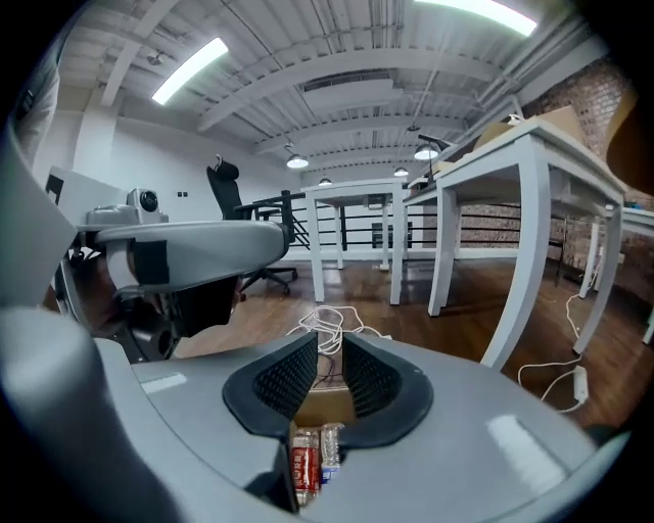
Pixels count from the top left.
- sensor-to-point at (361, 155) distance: 469.1 cm
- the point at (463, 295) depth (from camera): 87.1 cm
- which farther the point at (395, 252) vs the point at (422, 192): The point at (422, 192)
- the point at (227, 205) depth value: 106.6 cm
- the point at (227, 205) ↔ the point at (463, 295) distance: 189.7 cm
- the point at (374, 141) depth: 404.9 cm
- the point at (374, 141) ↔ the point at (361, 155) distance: 72.5 cm
